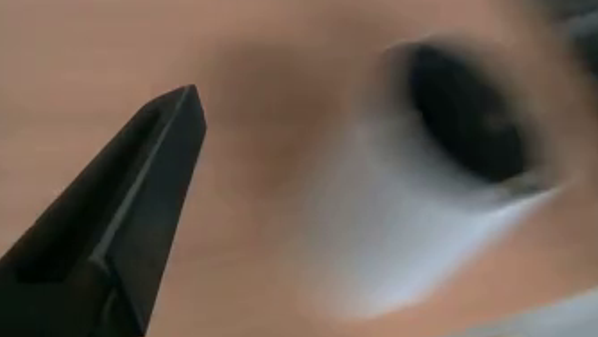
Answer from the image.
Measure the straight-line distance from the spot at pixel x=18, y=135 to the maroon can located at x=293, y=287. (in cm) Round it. No maroon can in view
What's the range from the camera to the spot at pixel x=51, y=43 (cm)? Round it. About 56 cm
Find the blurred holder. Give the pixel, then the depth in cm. x=443, y=181, 38 cm
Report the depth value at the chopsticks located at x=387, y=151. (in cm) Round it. Not in the image
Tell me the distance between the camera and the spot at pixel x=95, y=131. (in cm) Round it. About 53 cm
